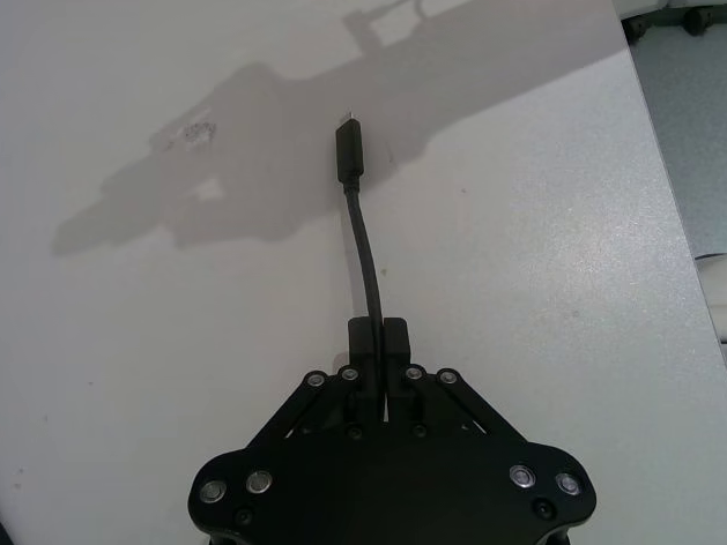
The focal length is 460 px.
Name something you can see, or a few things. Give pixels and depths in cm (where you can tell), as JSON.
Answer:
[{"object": "black plug", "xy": [350, 150], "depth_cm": 19.7}, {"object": "cord", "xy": [364, 237]}]

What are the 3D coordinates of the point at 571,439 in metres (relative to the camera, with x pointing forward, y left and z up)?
(0.154, -0.071, -0.057)

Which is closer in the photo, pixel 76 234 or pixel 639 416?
pixel 639 416

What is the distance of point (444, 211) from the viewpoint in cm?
19.6

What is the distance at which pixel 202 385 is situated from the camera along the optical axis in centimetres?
19.2

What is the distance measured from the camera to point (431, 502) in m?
0.10

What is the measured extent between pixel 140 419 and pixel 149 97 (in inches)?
7.03

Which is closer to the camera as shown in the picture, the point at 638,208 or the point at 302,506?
the point at 302,506

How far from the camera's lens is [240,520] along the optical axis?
0.10 metres

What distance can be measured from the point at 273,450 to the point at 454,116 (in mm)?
168

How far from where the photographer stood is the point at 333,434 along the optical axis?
0.380 feet

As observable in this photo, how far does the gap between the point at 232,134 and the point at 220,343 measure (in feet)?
0.36

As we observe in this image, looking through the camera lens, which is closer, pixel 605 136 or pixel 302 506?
pixel 302 506

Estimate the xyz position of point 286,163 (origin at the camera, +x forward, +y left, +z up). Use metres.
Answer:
(0.222, 0.038, 0.053)

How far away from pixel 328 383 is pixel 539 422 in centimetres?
7.5

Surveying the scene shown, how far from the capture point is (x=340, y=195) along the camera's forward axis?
8.25 inches

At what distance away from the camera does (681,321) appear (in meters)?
0.16

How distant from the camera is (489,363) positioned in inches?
6.69
